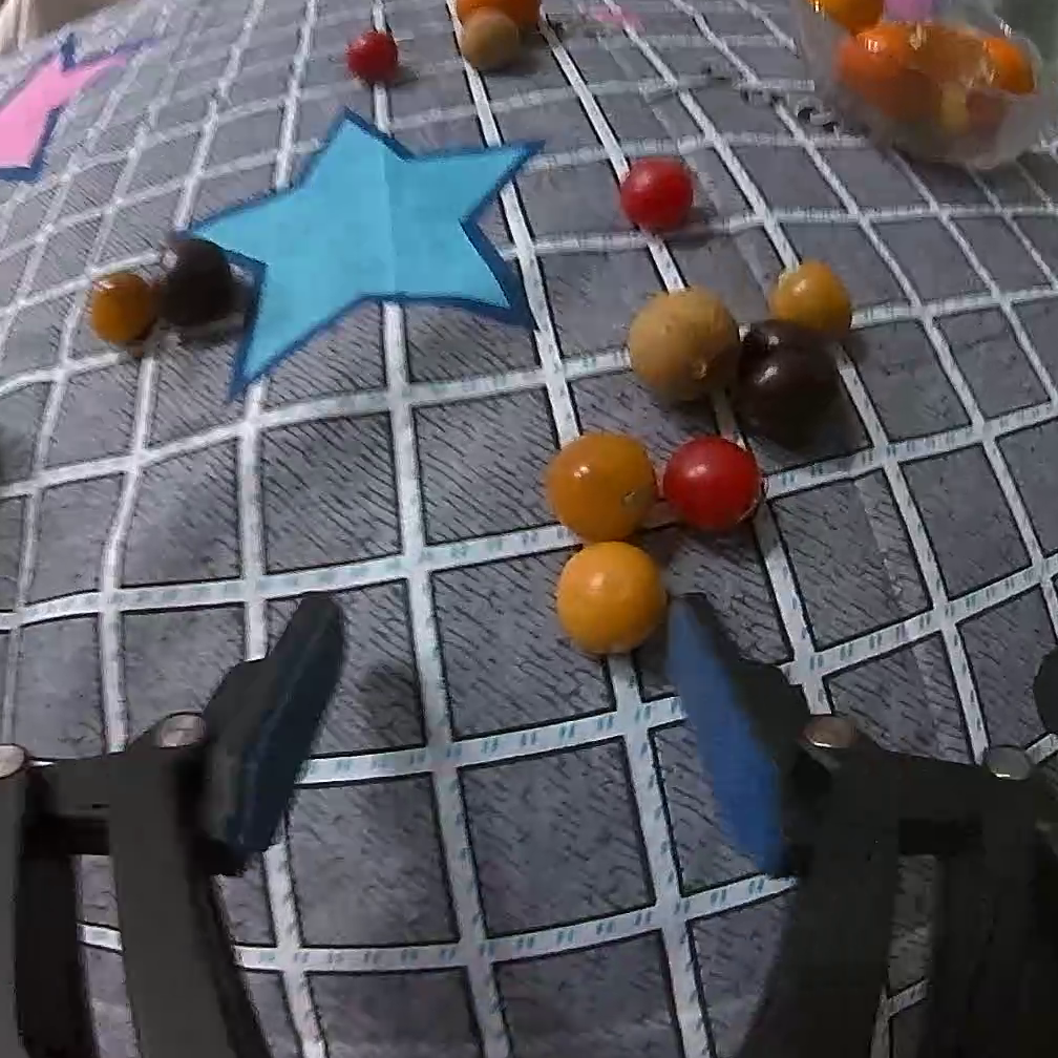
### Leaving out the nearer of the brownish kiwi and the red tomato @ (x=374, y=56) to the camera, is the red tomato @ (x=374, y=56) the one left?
yes

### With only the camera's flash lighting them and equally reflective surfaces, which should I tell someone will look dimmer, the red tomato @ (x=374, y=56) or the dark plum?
the red tomato

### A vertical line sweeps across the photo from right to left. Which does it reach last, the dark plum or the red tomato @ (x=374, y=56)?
the red tomato

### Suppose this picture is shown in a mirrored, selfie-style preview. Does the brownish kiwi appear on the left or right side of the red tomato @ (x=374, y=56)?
left

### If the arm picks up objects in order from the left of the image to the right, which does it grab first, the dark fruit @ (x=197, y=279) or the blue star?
the dark fruit

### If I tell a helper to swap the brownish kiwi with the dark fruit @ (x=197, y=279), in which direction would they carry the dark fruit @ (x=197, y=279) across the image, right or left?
right

